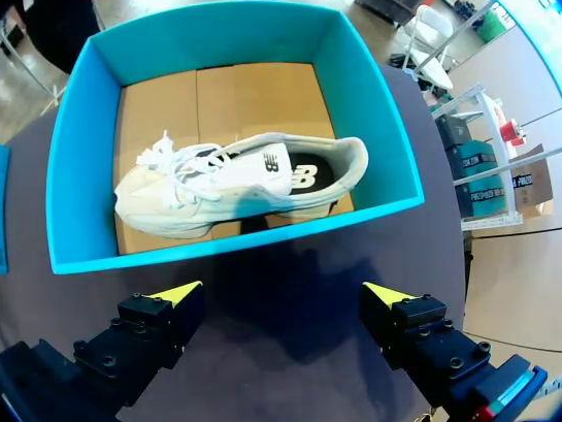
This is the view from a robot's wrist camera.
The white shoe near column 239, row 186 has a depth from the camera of 17.7 cm.
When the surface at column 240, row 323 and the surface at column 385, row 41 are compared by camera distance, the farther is the surface at column 385, row 41.
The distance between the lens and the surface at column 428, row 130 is 39.8 cm.
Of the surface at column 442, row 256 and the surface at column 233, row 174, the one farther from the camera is the surface at column 442, row 256.
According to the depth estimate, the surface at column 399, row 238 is 33.8 cm from the camera.
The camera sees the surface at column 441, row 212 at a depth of 37.3 cm.
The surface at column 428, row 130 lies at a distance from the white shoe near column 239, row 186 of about 46.9 cm.
